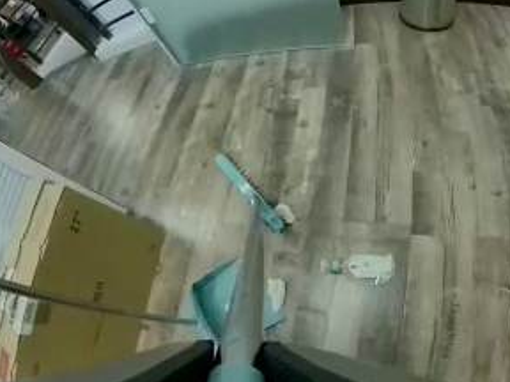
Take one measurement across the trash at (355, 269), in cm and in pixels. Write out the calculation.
Real size ≈ 19.9 cm
Edge pixels: (321, 269), (394, 269)
Size in the image = 394 − 321 = 73 px
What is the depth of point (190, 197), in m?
1.02
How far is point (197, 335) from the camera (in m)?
0.82
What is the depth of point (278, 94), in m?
1.03
